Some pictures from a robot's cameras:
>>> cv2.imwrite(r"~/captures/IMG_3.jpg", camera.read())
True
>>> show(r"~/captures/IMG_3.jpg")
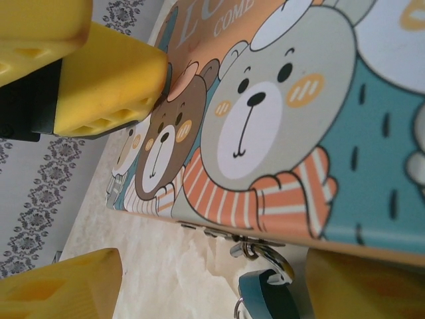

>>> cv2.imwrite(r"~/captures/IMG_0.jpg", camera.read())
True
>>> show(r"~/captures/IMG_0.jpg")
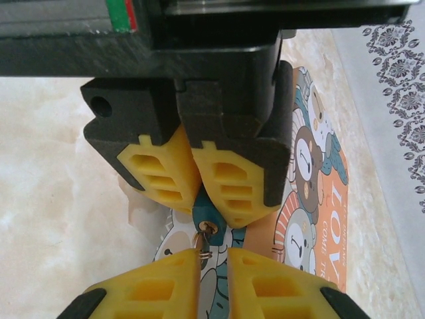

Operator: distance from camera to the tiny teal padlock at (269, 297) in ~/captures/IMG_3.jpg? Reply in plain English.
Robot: About 10.3 cm.
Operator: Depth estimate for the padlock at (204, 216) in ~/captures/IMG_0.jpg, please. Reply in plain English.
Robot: The padlock at (204, 216) in ~/captures/IMG_0.jpg sits about 10.1 cm away.
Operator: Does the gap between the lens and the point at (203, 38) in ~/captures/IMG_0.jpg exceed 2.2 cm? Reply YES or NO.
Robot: YES.
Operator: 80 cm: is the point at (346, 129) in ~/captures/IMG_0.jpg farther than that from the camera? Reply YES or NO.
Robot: NO.
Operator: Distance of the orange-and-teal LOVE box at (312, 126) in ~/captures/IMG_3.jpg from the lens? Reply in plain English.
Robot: Close to 4.3 cm.
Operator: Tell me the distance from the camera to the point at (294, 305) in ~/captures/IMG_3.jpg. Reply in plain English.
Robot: Close to 10.6 cm.
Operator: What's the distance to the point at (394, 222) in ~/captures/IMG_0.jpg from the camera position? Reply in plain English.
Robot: Around 47.3 cm.
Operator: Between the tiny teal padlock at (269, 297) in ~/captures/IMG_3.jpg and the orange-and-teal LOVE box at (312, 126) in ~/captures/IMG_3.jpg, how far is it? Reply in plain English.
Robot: The distance is about 8.5 cm.
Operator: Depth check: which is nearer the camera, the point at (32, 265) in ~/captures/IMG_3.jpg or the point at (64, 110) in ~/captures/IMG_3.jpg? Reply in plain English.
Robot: Going with the point at (64, 110) in ~/captures/IMG_3.jpg.
